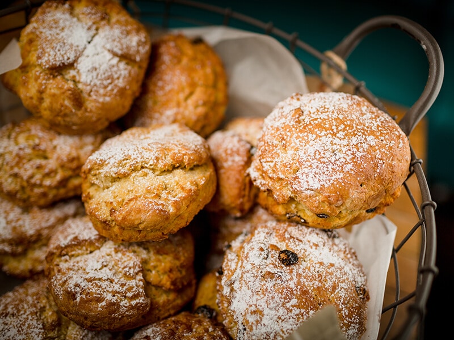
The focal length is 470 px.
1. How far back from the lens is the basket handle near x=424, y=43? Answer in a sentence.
The distance from the camera to the basket handle near x=424, y=43 is 26.9 cm.
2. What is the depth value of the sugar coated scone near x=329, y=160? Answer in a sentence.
The sugar coated scone near x=329, y=160 appears at a camera distance of 23.9 cm.
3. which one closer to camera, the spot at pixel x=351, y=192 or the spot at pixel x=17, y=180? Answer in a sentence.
Between the spot at pixel x=351, y=192 and the spot at pixel x=17, y=180, the lens is nearest to the spot at pixel x=351, y=192.
